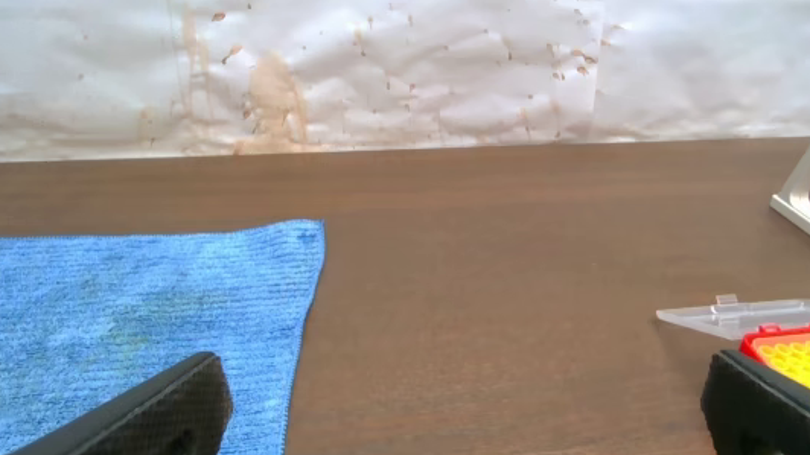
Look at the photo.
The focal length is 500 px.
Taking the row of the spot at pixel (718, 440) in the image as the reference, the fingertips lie above it.
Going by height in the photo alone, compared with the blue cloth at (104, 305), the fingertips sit lower.
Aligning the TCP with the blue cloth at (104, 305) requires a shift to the left.
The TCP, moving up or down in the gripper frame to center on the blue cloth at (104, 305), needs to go 6 inches down.
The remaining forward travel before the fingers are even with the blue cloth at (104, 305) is 8 inches.
